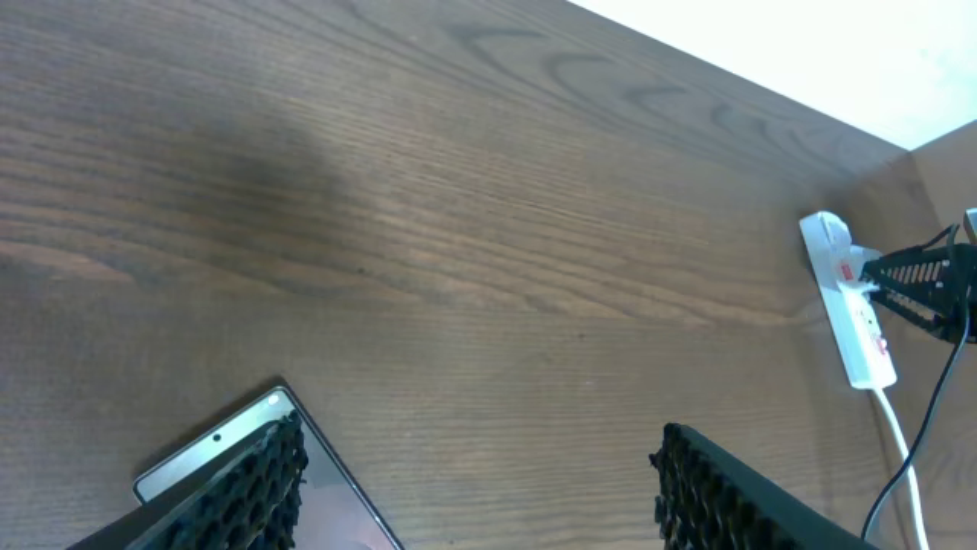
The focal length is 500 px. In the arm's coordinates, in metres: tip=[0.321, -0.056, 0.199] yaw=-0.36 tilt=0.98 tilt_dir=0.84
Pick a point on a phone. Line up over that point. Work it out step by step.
Phone: pixel (341, 521)
Where the gripper would land: (302, 479)
Gap right in the picture: about 0.023 m
Gap up in the picture: about -0.020 m
Picture right, in the arm's axes = (cos(yaw), sin(yaw)) = (cos(-0.36), sin(-0.36)) = (0.936, -0.352)
Picture up, in the arm's axes = (-sin(yaw), cos(yaw)) = (0.352, 0.936)
Move = gap right * picture right + gap up * picture up = 0.023 * (0.936, -0.352) + (-0.020) * (0.352, 0.936) = (0.014, -0.027) m
Target = tip + move = (0.321, -0.056) + (0.014, -0.027) = (0.335, -0.083) m
Length of the move = sqrt(0.014^2 + (-0.027)^2) = 0.030 m
Lined up to begin with (within 0.02 m)? 0.030 >= 0.02, so no
